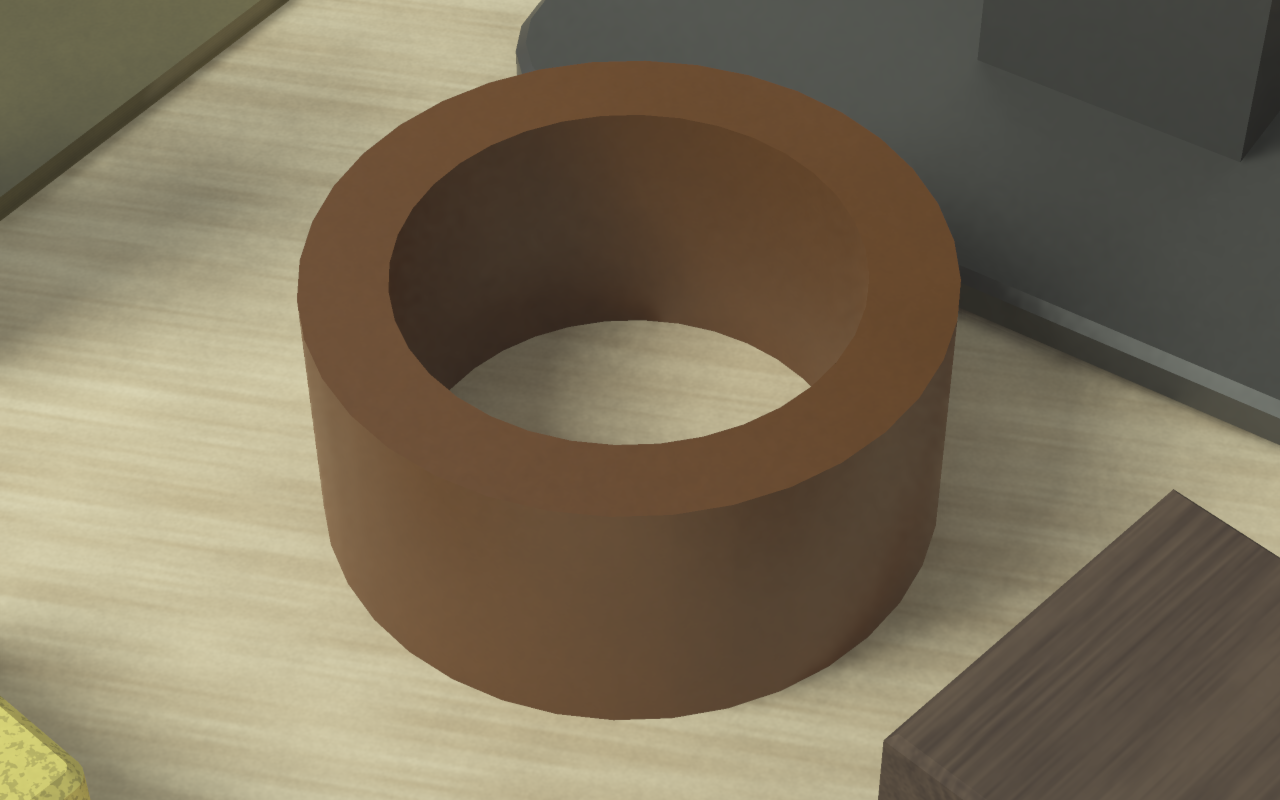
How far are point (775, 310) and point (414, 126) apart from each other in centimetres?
7.1

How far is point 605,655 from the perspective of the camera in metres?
0.428

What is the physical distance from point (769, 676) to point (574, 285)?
9.0cm

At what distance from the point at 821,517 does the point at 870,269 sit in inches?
1.79

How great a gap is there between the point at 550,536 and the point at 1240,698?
0.104 m

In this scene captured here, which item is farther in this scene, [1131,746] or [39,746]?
[39,746]

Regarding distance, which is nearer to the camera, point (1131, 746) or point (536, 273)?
point (1131, 746)

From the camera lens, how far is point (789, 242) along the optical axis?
0.473 meters

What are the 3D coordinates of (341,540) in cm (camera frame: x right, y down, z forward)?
(-4.8, 2.3, 45.2)

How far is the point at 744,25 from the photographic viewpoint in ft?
1.786

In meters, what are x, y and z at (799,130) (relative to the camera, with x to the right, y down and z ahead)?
(0.027, -0.045, 0.465)

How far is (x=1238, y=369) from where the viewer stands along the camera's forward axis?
0.478 meters

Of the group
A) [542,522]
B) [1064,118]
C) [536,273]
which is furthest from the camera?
[1064,118]

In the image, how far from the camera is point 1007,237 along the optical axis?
1.645 feet

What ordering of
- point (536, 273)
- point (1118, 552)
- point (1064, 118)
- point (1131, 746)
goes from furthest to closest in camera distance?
point (1064, 118) → point (536, 273) → point (1118, 552) → point (1131, 746)

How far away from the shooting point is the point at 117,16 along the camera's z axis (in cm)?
55.6

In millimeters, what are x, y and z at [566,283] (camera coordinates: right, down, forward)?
(-13, -21, 493)

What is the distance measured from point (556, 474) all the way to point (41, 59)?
189mm

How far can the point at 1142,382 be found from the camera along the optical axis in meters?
0.486

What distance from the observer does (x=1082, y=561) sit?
462mm

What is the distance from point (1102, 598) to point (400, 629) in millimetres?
124

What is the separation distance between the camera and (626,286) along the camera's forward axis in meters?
0.496
